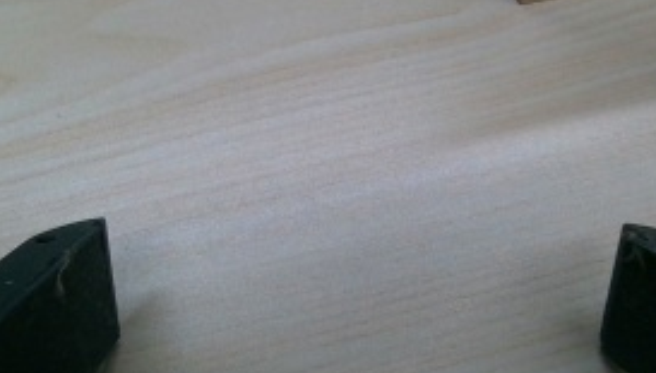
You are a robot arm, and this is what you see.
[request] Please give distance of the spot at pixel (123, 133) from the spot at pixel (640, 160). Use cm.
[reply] 11.5
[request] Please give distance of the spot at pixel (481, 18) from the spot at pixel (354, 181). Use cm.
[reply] 5.9
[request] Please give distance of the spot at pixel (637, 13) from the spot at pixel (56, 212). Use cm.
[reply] 14.9
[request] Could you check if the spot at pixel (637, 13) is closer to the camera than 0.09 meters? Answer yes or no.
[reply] no
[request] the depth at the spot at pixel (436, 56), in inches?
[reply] 5.1
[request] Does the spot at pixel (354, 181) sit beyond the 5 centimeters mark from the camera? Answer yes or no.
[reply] yes
